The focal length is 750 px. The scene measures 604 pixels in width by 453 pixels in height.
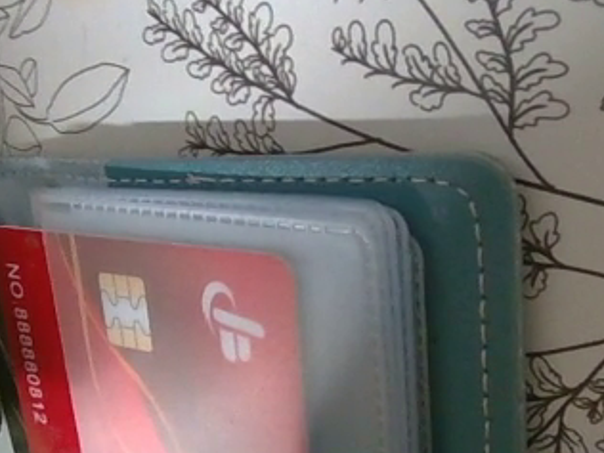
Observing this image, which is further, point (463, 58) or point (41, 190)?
point (41, 190)

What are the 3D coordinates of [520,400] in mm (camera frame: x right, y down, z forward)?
(25, 20, 85)

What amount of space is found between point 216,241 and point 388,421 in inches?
1.17

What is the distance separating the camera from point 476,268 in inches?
3.24

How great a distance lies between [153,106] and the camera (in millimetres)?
107

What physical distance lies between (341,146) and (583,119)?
2.9 cm

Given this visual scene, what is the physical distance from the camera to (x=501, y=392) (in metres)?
0.085

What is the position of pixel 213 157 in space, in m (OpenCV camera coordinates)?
(-0.012, -0.009, 0.102)

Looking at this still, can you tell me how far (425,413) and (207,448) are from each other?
0.107ft

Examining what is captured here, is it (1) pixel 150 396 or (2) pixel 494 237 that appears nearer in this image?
(2) pixel 494 237

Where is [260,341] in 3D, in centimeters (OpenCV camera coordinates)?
(-0.5, 1.4, 9.2)

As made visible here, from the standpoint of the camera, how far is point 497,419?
86 mm

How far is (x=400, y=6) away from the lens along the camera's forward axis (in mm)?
83

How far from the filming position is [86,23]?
0.109 metres

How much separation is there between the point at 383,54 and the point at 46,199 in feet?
0.177

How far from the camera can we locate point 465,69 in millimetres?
81

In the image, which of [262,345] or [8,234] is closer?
[262,345]

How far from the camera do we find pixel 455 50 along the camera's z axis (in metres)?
0.081

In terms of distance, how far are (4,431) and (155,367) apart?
0.169 feet

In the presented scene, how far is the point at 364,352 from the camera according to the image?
85 millimetres

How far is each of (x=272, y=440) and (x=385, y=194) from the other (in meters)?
0.036
